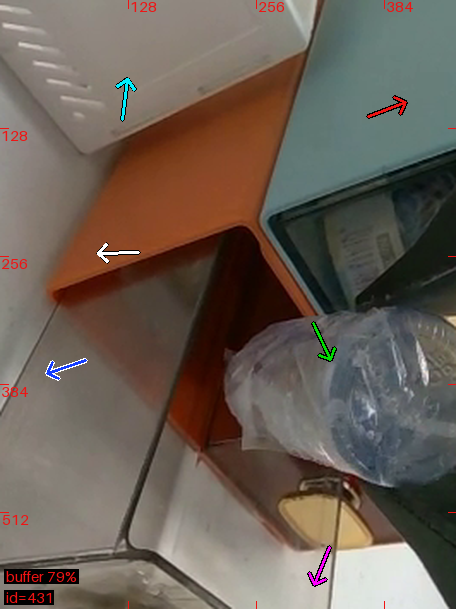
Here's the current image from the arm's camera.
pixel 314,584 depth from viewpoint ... 304 mm
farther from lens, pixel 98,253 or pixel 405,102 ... Pixel 98,253
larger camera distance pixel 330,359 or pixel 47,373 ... Pixel 47,373
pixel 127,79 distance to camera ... 220 mm
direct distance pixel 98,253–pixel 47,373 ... 41 mm
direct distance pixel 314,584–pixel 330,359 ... 217 mm
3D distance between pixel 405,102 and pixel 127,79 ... 94 mm
